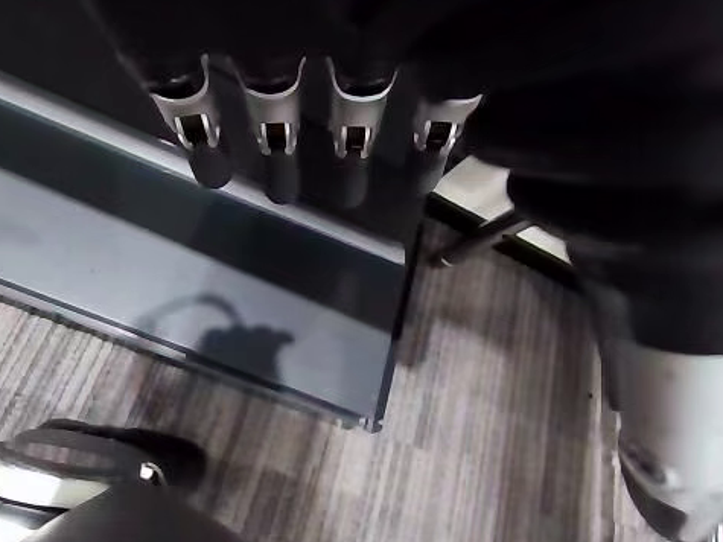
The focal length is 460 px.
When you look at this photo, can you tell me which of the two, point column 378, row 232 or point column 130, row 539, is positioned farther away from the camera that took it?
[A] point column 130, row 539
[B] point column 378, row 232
B
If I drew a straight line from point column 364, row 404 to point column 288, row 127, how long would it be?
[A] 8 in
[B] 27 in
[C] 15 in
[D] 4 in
C
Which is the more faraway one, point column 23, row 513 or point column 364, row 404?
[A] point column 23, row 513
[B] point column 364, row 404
B
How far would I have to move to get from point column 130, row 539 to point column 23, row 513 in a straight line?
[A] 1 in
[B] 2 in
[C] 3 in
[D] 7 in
C
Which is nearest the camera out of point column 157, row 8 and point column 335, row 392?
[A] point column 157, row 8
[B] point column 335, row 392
A
